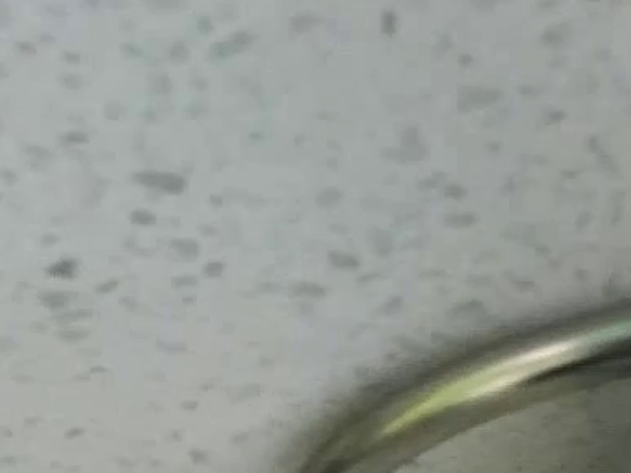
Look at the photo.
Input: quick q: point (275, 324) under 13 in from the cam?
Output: Yes.
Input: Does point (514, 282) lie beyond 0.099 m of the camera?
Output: Yes.
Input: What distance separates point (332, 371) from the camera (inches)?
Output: Around 6.5 in.
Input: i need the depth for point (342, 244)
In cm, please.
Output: Around 14.5 cm.
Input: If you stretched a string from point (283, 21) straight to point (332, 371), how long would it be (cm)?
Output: Around 6.0 cm.
